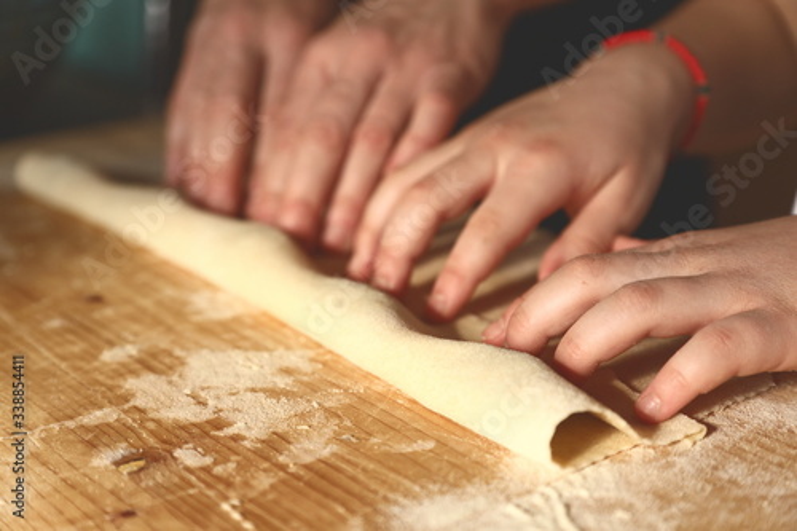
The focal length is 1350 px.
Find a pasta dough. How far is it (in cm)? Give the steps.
Pixel: (375, 322)
Opposite edges: (21, 165), (695, 437)
Size in the image = √((695 - 21)² + (437 - 165)²) = 727 px
Physical size ≈ 29.7 cm
Depth = focal length · physical size / size in the image = 1350 · 29.7 / 727 = 55.2 cm
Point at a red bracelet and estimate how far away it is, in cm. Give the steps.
Pixel: (684, 58)
Opposite edges: (638, 31), (706, 106)
Size in the image = √((706 - 638)² + (106 - 31)²) = 101 px
Physical size ≈ 4.9 cm
Depth = focal length · physical size / size in the image = 1350 · 4.9 / 101 = 65.5 cm
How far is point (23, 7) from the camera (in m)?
0.83
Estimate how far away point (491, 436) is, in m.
0.49
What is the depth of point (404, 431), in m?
0.50
